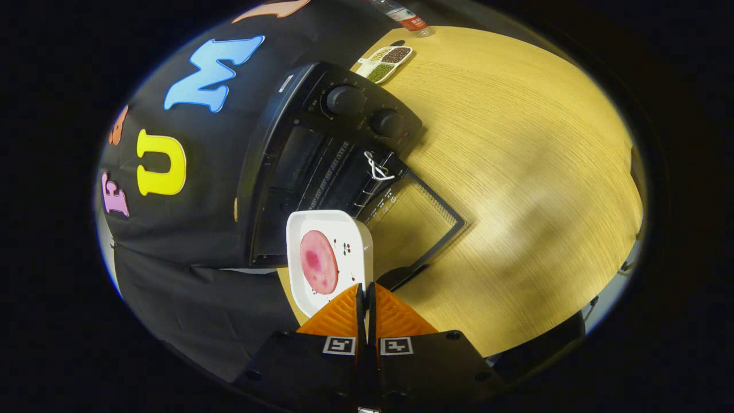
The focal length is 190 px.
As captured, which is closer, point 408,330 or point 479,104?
point 408,330

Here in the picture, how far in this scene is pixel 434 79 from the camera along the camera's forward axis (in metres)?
0.242

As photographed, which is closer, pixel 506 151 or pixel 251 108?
pixel 506 151

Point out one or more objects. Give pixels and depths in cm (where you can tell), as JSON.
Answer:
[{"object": "light wooden table", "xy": [515, 172], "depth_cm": 16.3}, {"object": "white square plastic plate", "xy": [350, 229]}, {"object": "black toaster oven", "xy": [321, 149]}]

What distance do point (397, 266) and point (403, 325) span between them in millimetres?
193

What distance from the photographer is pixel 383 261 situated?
29.3 centimetres

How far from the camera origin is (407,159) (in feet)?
0.924

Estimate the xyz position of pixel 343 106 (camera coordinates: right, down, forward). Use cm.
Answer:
(-2.8, -11.5, 15.0)

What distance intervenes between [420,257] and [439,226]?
56 millimetres

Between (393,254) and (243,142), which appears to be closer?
(393,254)

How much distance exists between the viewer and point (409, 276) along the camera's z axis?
256 millimetres

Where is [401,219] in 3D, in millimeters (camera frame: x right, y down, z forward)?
(44, 17, 279)

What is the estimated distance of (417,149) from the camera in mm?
268

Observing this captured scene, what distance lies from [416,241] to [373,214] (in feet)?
0.324

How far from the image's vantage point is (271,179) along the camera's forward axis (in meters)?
0.181

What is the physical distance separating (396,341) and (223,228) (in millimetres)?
888

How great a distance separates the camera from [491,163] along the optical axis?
186mm

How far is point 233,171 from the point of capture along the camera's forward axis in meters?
0.525
